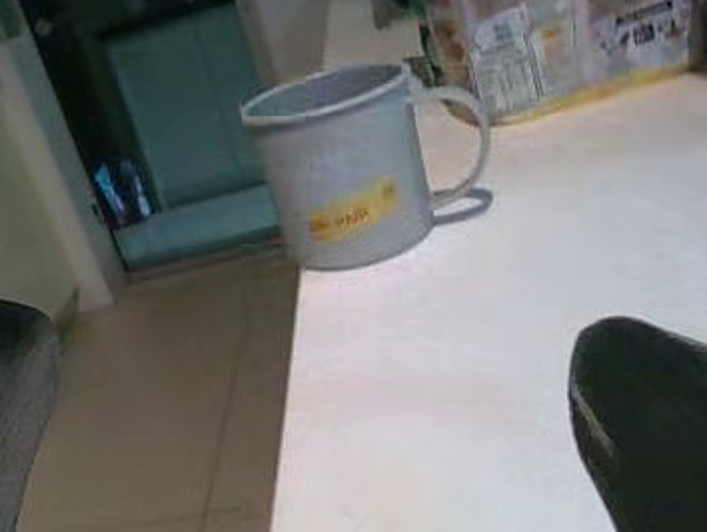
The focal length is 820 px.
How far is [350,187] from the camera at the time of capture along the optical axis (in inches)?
14.19

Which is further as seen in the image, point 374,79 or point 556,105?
point 556,105

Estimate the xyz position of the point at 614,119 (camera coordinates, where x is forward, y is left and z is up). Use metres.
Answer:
(0.468, -0.141, 0.080)

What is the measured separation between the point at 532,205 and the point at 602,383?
1.003 feet

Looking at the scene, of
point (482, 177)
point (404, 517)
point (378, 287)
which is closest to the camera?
point (404, 517)

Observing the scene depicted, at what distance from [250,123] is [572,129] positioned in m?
0.202

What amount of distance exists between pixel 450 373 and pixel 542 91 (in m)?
0.270

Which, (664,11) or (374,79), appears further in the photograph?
(664,11)

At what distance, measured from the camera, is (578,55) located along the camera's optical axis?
1.620 feet

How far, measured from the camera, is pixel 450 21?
0.493 metres

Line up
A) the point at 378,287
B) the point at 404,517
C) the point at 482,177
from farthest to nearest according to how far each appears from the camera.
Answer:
1. the point at 482,177
2. the point at 378,287
3. the point at 404,517

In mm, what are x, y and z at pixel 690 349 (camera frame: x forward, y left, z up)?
(90, -35, -9)

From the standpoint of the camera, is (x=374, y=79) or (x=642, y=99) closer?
(x=374, y=79)

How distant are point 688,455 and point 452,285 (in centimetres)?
26.4

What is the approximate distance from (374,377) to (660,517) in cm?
21.1

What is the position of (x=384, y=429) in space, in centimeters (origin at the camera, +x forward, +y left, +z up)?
(26.3, -1.0, -5.2)

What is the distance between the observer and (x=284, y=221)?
1.255ft

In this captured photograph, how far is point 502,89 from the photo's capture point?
0.499 meters

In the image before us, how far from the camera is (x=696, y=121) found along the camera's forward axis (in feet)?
1.425

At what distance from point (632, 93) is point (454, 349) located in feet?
0.900

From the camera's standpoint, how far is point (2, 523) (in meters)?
0.081

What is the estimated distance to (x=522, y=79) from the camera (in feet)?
1.632

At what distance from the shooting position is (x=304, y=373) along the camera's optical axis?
1.005ft
